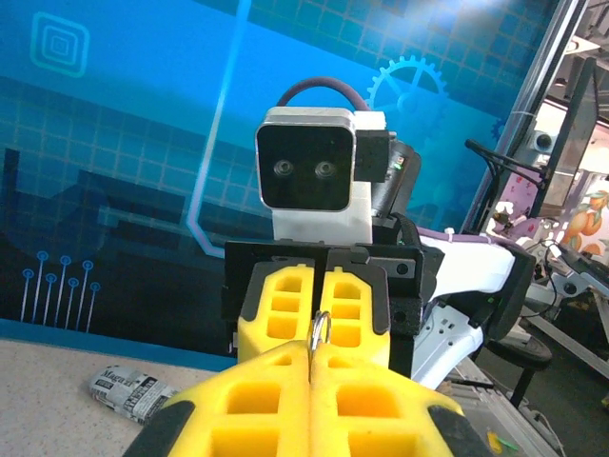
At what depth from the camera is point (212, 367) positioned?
28.07 inches

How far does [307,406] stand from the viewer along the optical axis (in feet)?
0.207

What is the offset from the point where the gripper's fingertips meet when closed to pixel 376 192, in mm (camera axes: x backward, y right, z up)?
(-148, 45, 57)

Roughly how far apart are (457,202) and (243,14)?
1.666ft

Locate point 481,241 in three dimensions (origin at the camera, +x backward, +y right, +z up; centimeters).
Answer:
(-42.0, 20.1, -1.5)

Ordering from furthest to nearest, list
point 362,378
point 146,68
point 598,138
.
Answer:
point 598,138 > point 146,68 > point 362,378

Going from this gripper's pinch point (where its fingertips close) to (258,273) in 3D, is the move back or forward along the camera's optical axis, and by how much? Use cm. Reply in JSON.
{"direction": "forward", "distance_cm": 6.2}

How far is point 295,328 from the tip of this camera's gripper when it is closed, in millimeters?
38

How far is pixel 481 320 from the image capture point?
0.450 metres

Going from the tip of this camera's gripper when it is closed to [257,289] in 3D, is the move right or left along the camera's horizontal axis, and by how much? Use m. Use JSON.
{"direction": "left", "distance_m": 0.020}

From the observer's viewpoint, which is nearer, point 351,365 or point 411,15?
point 351,365

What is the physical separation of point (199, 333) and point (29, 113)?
1.539 ft

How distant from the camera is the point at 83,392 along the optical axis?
0.551m

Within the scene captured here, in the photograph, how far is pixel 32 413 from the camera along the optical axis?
497mm

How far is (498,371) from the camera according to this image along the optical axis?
7.961ft

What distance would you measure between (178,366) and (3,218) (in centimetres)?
38.7

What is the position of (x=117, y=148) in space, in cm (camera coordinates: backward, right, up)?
(-60.1, -30.5, 13.0)

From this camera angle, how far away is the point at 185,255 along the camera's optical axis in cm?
67.4

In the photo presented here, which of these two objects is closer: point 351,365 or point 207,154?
point 351,365

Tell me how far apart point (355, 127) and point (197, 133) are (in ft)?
1.672

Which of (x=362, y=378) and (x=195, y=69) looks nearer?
(x=362, y=378)

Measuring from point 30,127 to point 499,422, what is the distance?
1.060 m

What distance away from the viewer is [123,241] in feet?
2.130

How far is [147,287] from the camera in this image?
680 millimetres

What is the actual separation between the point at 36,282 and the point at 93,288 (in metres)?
0.094

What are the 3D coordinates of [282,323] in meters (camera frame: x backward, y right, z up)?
(-0.132, -0.008, -0.034)

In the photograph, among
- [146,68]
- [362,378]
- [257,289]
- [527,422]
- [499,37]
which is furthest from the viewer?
[527,422]
